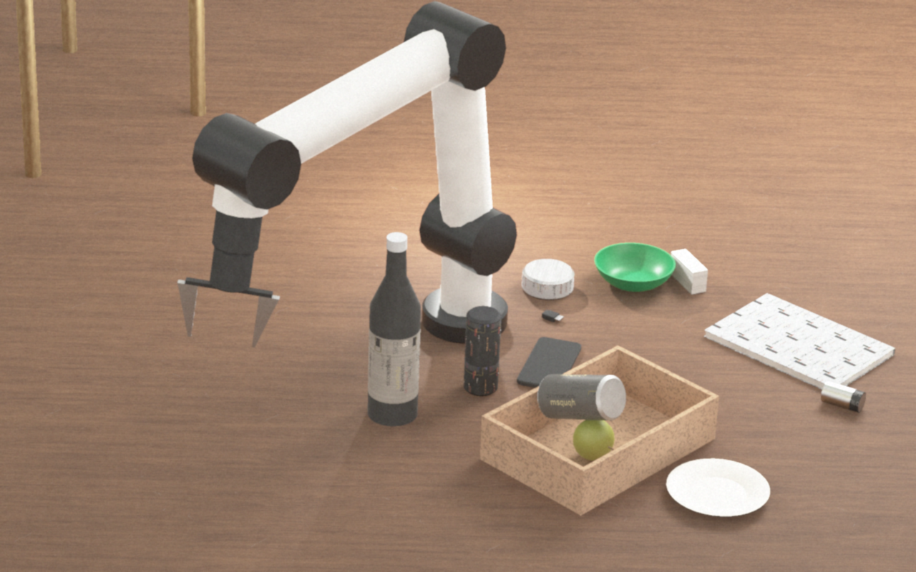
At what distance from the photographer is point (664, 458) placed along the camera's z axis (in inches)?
150.81

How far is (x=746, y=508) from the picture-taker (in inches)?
146.94

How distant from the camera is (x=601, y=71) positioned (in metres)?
5.066

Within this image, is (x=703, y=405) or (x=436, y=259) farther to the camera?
(x=436, y=259)

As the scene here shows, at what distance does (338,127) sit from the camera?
147.14 inches

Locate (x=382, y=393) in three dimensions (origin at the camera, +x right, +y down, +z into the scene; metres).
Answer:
(-0.112, 0.160, 3.889)

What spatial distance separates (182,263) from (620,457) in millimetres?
951

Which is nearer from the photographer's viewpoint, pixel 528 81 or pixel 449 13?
pixel 449 13

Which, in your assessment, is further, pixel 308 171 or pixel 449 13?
pixel 308 171

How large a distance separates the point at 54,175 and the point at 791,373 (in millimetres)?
1375

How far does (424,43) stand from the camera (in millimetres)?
3852

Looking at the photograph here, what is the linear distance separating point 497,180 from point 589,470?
1.051 metres

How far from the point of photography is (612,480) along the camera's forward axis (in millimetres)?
3749

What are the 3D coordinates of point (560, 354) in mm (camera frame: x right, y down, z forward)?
(161, 107, 4100)

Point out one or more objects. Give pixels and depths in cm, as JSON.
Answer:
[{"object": "bottle", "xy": [394, 342], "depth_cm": 384.2}, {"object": "battery", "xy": [843, 397], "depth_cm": 398.3}]

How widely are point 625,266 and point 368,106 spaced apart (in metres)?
0.754

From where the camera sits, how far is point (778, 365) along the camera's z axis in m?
4.095

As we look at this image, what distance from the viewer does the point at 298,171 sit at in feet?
12.088
